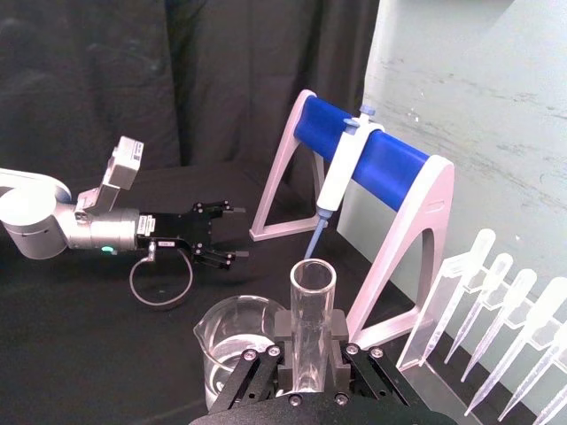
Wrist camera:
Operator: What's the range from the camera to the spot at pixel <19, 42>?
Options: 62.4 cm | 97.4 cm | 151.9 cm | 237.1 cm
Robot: 62.4 cm
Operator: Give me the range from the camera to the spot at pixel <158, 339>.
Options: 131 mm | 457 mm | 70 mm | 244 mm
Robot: 457 mm
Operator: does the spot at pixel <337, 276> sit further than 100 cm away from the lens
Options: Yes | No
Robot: No
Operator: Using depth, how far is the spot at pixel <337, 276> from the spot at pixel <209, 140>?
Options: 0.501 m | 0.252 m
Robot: 0.501 m
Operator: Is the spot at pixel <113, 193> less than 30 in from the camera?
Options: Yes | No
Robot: Yes
